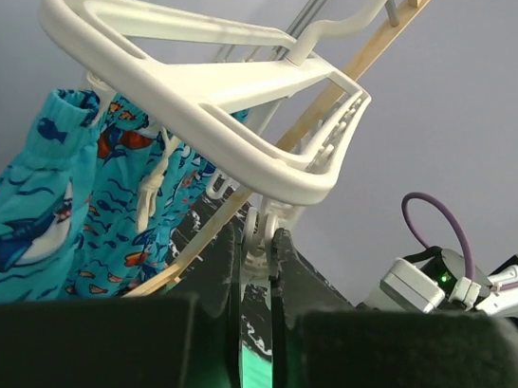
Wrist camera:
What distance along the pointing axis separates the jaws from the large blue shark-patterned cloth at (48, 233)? Roughly 3.6 cm.
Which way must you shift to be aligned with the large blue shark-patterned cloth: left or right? Left.
